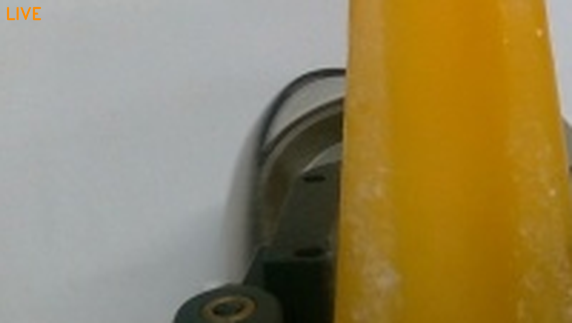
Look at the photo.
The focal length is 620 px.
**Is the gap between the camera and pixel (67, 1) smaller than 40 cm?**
Yes.

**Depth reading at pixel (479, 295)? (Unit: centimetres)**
7.2 cm.

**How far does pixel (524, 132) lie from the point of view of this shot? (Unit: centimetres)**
8.4 cm.

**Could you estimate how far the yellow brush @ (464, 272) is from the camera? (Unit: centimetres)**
7.4 cm.

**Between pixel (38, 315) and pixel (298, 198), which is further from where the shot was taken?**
Pixel (38, 315).

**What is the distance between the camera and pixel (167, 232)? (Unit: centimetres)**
18.5 cm.

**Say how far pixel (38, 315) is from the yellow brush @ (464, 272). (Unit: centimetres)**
13.9 cm.

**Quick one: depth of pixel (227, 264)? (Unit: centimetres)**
18.1 cm.

